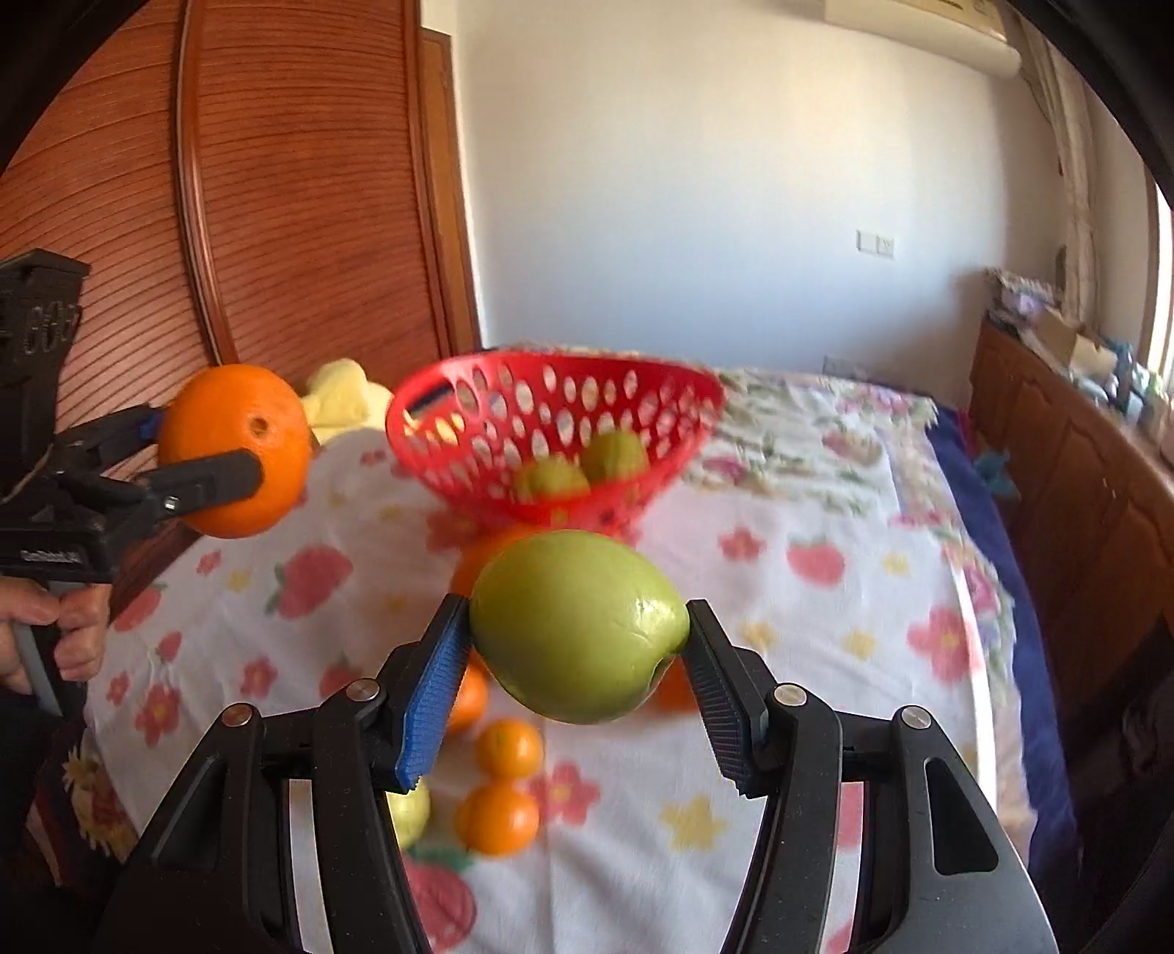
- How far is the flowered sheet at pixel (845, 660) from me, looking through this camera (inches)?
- 8.9 inches.
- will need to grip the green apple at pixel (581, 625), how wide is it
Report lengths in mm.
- 51 millimeters.
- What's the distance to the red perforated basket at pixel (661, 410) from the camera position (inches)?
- 14.8 inches.
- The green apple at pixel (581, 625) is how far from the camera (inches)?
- 3.7 inches.
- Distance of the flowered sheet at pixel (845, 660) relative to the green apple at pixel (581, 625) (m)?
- 0.226 meters.
